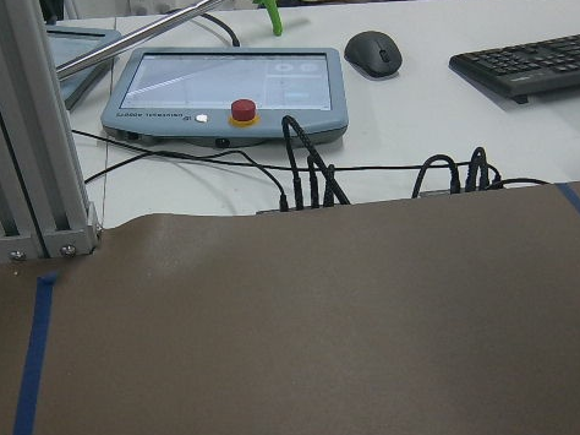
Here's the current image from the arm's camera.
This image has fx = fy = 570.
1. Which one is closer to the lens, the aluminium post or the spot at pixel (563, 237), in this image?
The aluminium post, I think.
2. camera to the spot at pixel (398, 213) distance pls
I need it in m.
Its depth is about 0.440 meters.
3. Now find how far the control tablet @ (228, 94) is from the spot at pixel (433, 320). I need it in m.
My estimate is 0.462 meters.
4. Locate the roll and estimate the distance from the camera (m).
I can't see the roll here.
